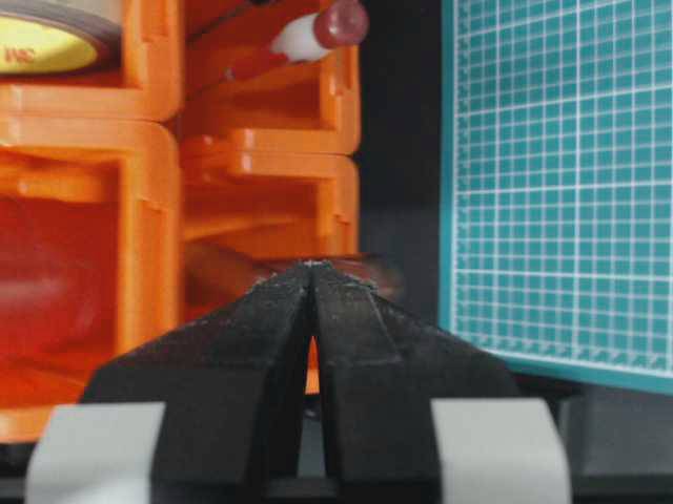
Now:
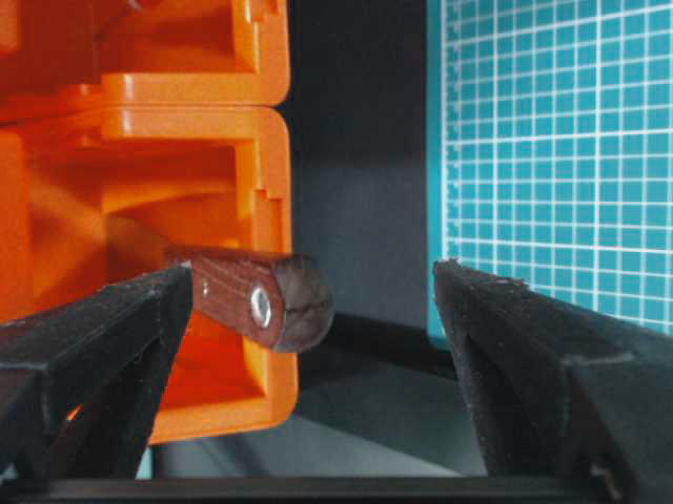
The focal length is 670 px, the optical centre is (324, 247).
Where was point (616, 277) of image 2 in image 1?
[592, 298]
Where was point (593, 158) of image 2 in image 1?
[574, 205]
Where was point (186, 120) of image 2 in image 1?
[289, 162]
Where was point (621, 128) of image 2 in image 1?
[596, 182]
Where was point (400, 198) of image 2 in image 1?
[416, 237]
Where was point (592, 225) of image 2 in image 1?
[573, 257]
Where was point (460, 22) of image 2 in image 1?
[469, 98]
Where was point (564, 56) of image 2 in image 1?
[551, 126]
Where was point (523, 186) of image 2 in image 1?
[518, 227]
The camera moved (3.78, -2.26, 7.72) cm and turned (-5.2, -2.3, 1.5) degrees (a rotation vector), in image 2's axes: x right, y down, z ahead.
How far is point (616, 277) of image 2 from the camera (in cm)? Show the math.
Same point in image 1: (592, 298)
Lens distortion: small
With the camera's turn undone = (592, 298) rotated by (5.2, 2.3, -1.5) degrees = (624, 230)
Parallax in y = 230 - 277 = -47 px
Pixels from centre = 230 - 247 = -17 px
Depth = (focal length × move down - pixels from centre × move ahead) / parallax = (670 × (-2.26) - (-17) × 7.72) / (-47) = (-1514.2 - (-131.24)) / (-47) = -1382.96 / (-47) = 29.4 cm
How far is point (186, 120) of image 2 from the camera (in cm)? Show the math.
Same point in image 1: (289, 162)
Lens distortion: small
With the camera's turn undone = (289, 162) rotated by (5.2, 2.3, -1.5) degrees = (313, 100)
Parallax in x = 313 - 186 = 127 px
Pixels from centre = 313 - 324 = -11 px
Depth = (focal length × move right - pixels from centre × move ahead) / parallax = (670 × 3.78 - (-11) × 7.72) / 127 = (2532.6 - (-84.92)) / 127 = 2617.52 / 127 = 20.6 cm
